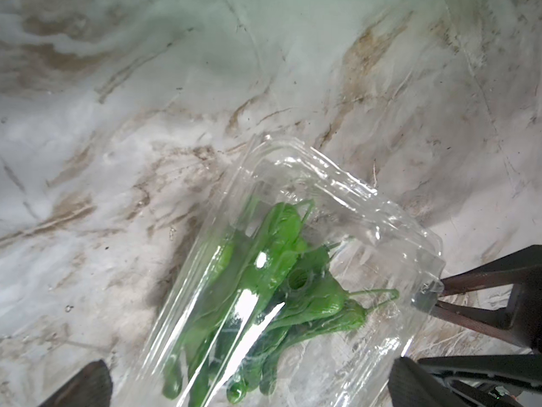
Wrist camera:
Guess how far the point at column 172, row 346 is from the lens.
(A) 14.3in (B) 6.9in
B
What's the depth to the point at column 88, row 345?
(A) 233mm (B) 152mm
B
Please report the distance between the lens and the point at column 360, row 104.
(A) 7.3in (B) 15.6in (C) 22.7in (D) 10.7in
A
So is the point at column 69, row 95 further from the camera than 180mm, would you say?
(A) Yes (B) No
B
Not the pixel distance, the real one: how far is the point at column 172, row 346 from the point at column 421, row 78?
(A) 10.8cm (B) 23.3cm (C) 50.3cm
B
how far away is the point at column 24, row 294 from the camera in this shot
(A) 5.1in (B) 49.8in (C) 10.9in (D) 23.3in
A
